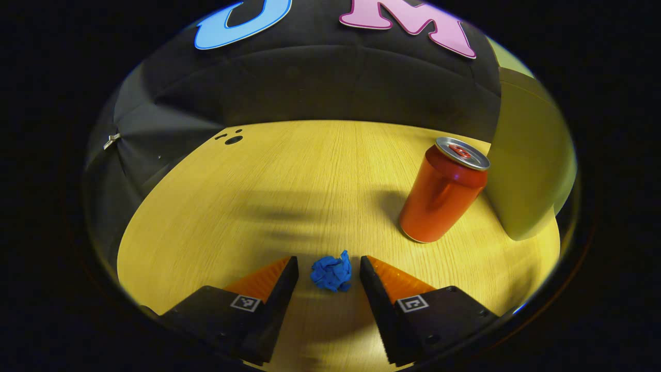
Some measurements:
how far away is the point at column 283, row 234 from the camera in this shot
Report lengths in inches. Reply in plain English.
The distance between the lens and the point at column 283, row 234 is 6.7 inches.
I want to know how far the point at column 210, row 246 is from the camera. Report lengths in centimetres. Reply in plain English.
The point at column 210, row 246 sits 14.7 centimetres from the camera.
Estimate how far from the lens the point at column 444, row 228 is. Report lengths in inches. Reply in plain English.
From where the picture was taken, the point at column 444, row 228 is about 5.3 inches away.
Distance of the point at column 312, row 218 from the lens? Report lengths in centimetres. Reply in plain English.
The point at column 312, row 218 has a depth from the camera of 18.7 centimetres.
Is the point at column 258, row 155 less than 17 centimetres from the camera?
no
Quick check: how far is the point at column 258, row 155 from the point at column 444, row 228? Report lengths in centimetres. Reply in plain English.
distance from the point at column 258, row 155 to the point at column 444, row 228 is roughly 33.0 centimetres
